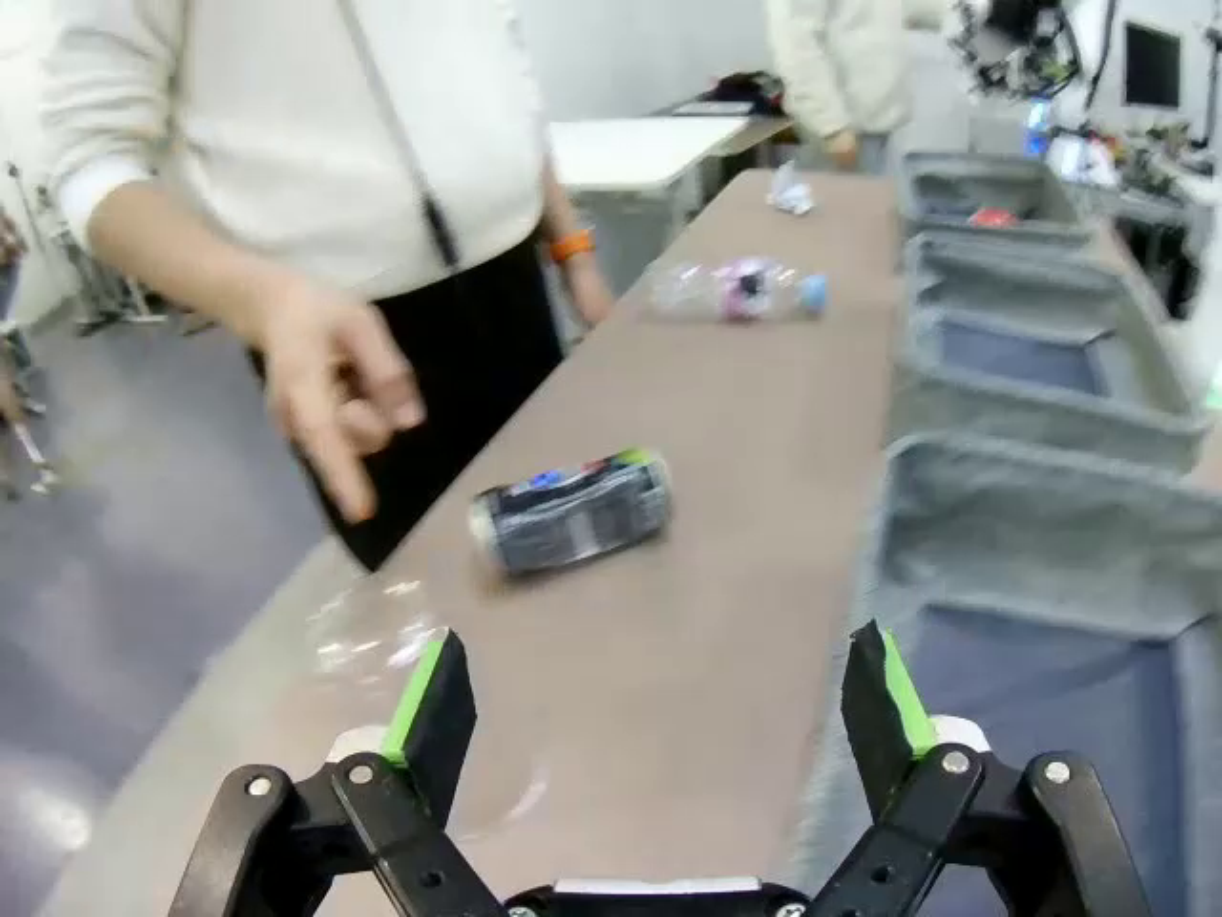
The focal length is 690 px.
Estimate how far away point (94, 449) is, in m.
2.393
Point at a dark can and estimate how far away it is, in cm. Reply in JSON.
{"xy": [575, 514], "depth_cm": 39.2}
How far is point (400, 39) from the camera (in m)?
0.474
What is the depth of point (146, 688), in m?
1.418
